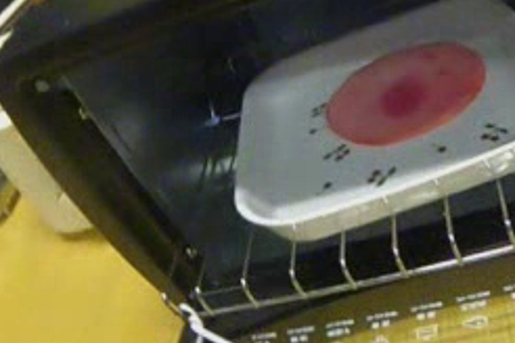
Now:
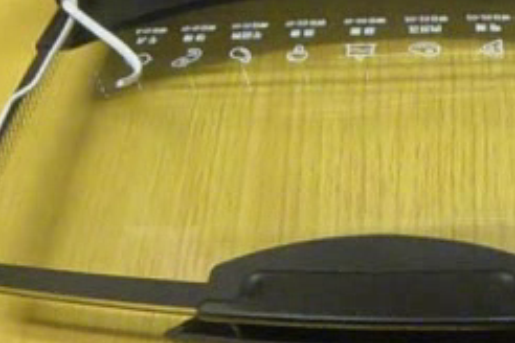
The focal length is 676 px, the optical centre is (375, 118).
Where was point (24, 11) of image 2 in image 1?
[150, 315]
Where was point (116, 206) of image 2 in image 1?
out of view
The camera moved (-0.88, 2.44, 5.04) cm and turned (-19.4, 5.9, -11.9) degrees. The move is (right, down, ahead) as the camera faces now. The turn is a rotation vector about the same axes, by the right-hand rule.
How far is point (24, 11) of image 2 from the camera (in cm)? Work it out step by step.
Match in image 1: (150, 315)
Lens distortion: too large to triangulate
Estimated depth ≈ 27.0 cm
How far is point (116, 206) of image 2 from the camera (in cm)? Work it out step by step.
Match in image 1: out of view, so can't triangulate
Estimated depth ≈ 19.8 cm
